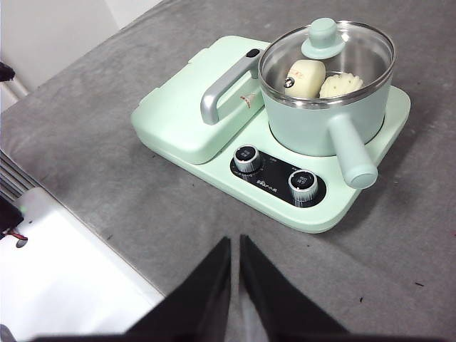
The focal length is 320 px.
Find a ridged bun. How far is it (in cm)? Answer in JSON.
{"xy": [341, 85], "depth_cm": 37.9}
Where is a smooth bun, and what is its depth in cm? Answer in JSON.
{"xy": [306, 78], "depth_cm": 38.7}
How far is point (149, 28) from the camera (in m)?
0.90
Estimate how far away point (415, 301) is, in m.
0.33
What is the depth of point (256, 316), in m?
0.09
